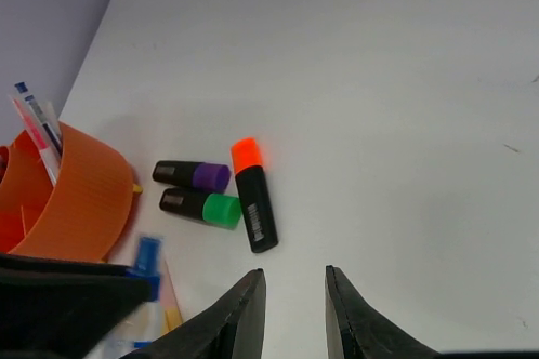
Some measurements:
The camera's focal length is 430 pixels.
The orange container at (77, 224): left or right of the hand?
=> The answer is left.
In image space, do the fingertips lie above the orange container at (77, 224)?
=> No.
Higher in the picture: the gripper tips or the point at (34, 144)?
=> The point at (34, 144) is higher in the picture.
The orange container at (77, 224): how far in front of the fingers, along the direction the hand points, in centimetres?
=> The orange container at (77, 224) is 17.5 centimetres ahead.
